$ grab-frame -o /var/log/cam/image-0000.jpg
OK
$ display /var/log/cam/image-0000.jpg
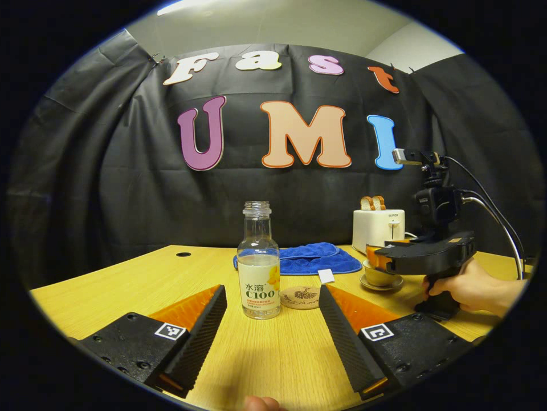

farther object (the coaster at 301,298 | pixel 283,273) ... Pixel 283,273.
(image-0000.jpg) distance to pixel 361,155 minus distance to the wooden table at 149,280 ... 0.32m.
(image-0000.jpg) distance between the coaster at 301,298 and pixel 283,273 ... 0.12m.
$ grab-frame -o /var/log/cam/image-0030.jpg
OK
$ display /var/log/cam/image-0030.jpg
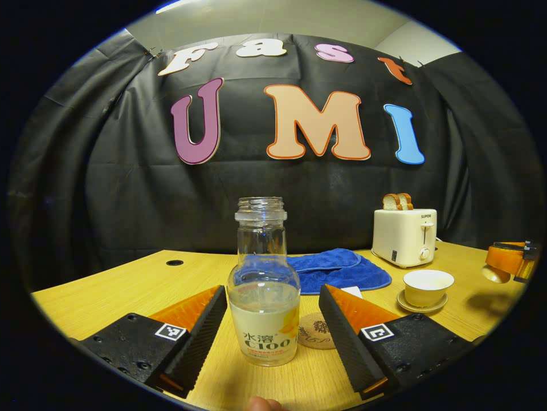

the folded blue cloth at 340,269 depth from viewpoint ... 0.37m.
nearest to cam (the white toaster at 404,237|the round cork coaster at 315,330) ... The round cork coaster.
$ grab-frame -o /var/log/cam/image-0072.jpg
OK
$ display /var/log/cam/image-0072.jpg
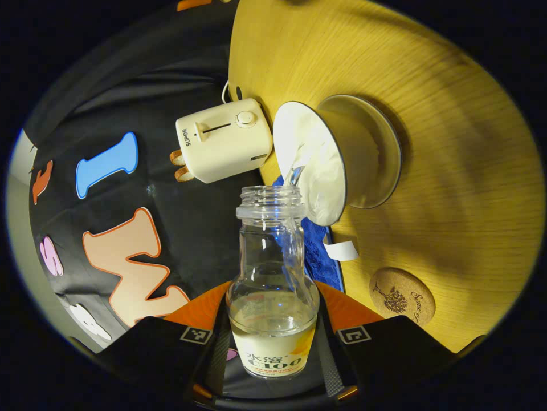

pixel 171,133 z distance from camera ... 0.44m.
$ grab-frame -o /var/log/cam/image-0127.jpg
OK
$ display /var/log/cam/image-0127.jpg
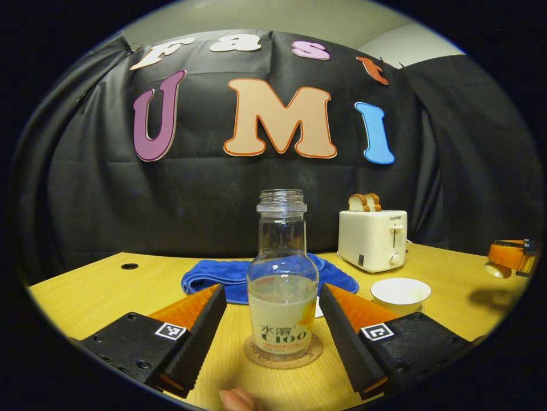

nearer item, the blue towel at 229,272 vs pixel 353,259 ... The blue towel at 229,272.
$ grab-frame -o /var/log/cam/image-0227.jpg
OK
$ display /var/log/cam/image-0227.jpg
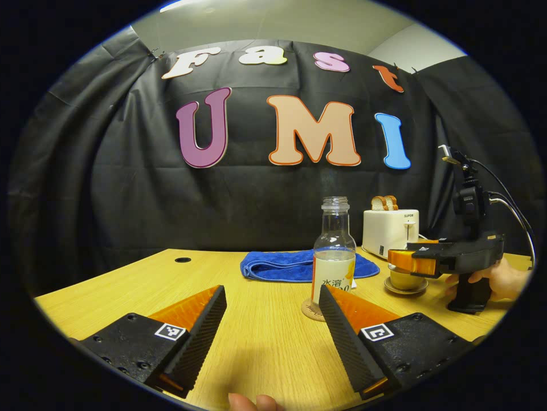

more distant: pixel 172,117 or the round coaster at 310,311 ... Pixel 172,117.
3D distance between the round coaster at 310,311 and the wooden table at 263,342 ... 0.10m.
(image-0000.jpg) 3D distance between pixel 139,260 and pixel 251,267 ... 0.46m.
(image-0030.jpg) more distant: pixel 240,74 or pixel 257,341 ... Pixel 240,74.
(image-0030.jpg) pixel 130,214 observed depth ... 0.51m.
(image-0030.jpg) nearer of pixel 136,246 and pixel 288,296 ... Pixel 288,296.
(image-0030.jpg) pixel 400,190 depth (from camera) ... 0.53m.
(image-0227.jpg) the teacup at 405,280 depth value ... 0.23m.
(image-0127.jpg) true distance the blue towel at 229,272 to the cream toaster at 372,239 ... 0.33m.
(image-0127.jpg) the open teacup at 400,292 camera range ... 0.17m.
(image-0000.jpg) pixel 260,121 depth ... 0.61m.
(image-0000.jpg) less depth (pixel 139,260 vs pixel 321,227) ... Pixel 139,260.
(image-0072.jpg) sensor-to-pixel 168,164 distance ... 0.43m.
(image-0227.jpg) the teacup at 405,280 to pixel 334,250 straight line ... 0.17m.
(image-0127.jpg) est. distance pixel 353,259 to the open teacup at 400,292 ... 0.25m.
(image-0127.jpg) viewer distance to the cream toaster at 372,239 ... 0.36m.
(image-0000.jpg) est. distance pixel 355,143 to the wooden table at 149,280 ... 0.84m.
